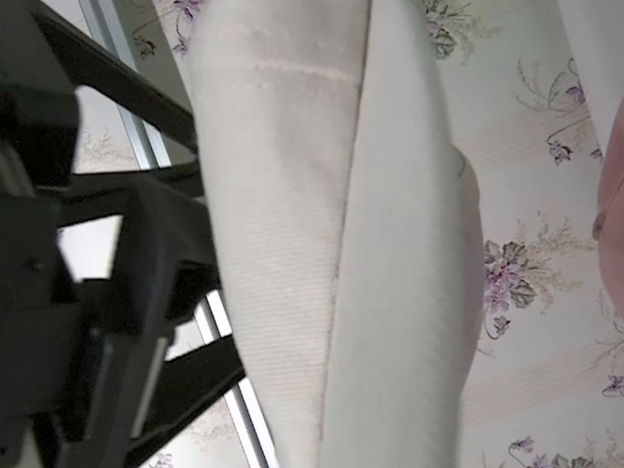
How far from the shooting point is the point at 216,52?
0.112 m

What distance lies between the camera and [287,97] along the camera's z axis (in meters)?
0.107

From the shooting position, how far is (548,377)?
0.601m

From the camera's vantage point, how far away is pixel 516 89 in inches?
23.82

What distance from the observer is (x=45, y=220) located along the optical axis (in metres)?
0.109

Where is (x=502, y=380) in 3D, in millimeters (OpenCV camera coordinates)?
(189, 138, 607)

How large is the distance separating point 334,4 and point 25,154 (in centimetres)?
6.3

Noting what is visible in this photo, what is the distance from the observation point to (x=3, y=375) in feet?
0.387

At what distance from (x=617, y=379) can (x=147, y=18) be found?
0.561 metres

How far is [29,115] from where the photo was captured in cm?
12.1

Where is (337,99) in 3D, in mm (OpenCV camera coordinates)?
(4, -20, 105)

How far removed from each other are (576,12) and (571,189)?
14.7 cm

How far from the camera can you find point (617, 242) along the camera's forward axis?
11.91 inches

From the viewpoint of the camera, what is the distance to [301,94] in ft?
0.350

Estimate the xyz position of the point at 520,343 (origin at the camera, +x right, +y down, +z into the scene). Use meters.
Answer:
(0.205, 0.102, 0.605)
